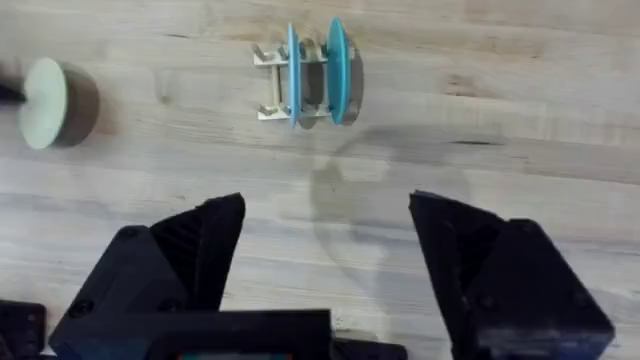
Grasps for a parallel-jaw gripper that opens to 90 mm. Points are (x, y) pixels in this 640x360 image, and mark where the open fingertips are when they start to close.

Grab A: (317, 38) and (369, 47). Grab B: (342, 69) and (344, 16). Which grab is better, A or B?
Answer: A

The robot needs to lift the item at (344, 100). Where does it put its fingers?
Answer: [[330, 70], [359, 69]]

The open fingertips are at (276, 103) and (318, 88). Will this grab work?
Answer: Yes

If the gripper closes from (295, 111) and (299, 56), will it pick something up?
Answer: No

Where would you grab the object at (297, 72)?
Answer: [[284, 79], [312, 79]]

